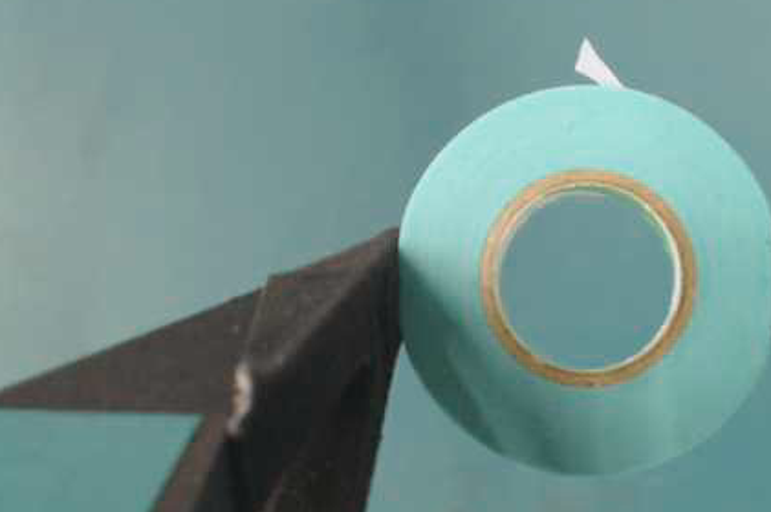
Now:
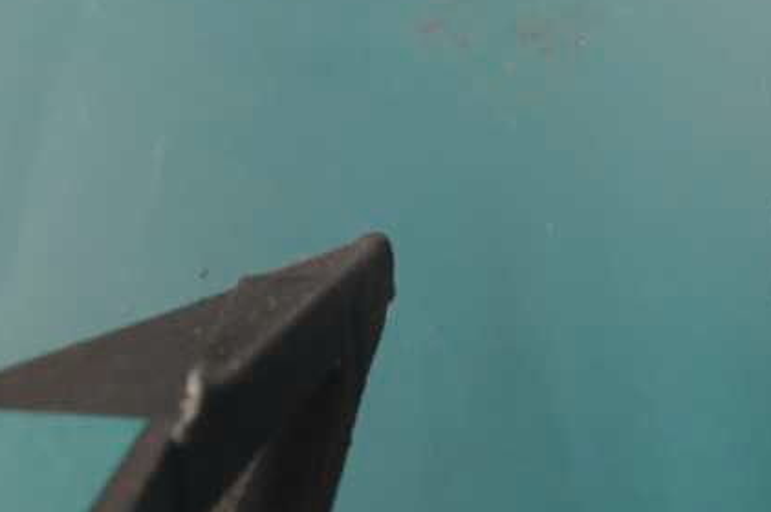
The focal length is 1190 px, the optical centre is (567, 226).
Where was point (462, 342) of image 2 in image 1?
out of view
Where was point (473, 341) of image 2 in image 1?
out of view
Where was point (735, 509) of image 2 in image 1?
out of view
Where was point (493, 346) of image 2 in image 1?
out of view
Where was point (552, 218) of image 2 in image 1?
out of view
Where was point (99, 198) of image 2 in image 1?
out of view
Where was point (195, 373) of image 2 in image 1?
on the gripper
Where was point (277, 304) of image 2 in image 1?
on the gripper
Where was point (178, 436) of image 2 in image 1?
on the gripper
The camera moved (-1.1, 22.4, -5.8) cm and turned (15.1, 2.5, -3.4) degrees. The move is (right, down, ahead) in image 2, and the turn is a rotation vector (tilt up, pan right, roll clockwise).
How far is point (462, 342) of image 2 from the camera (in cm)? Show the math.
Same point in image 1: out of view, so can't triangulate
Estimated depth ≈ 29.2 cm
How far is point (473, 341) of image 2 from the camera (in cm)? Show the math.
Same point in image 1: out of view, so can't triangulate
Estimated depth ≈ 29.3 cm
